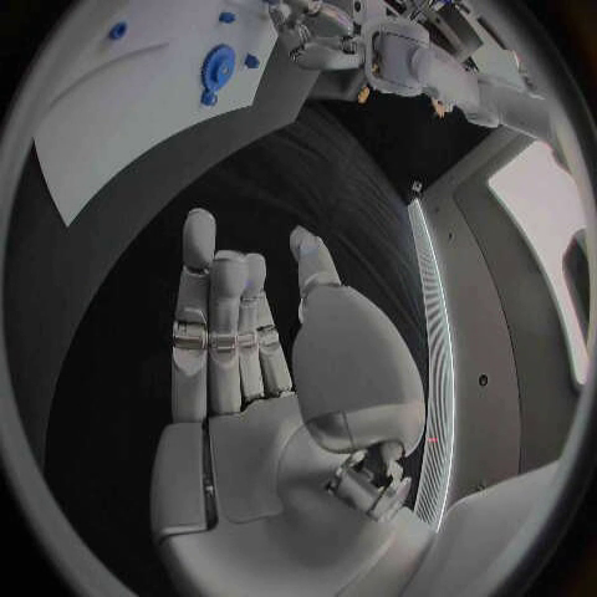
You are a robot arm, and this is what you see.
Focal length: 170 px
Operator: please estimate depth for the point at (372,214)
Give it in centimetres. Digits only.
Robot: 139.7
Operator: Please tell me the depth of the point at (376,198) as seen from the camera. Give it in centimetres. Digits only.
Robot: 160.9
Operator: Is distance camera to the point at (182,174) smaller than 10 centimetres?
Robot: No
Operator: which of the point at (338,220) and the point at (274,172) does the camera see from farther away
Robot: point at (338,220)
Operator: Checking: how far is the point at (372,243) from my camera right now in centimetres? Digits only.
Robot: 121.5
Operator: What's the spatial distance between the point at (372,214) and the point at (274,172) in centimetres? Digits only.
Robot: 98.5
